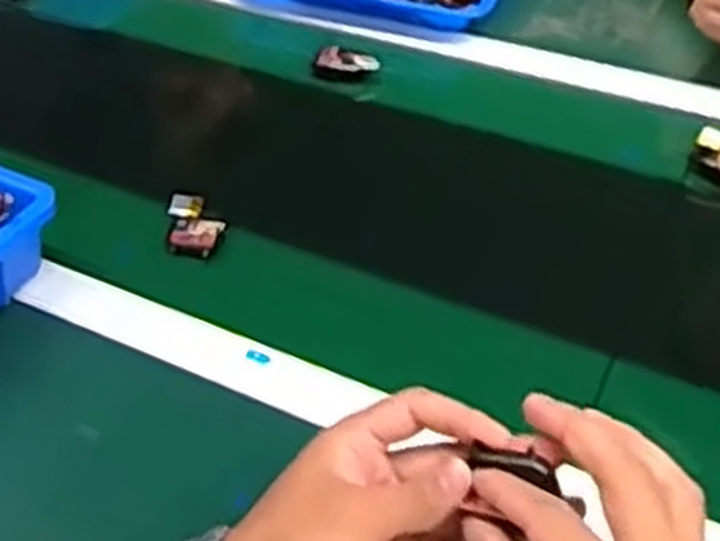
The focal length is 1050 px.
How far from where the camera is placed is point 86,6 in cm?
101.3

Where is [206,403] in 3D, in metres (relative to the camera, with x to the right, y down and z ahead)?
(-0.089, 0.077, 0.606)

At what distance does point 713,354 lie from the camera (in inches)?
53.79

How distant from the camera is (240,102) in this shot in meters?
1.45

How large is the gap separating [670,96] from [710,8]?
80 mm

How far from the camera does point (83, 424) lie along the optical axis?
0.59m

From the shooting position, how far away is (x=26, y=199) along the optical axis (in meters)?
0.64

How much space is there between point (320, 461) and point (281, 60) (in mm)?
589

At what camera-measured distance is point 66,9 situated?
3.325 ft

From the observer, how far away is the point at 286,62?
0.98 m

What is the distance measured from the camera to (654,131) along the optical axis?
946 millimetres

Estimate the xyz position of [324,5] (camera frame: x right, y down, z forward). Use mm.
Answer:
(-34, -240, 963)

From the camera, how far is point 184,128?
1.50 meters

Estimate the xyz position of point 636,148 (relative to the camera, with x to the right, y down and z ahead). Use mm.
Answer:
(225, -104, 952)
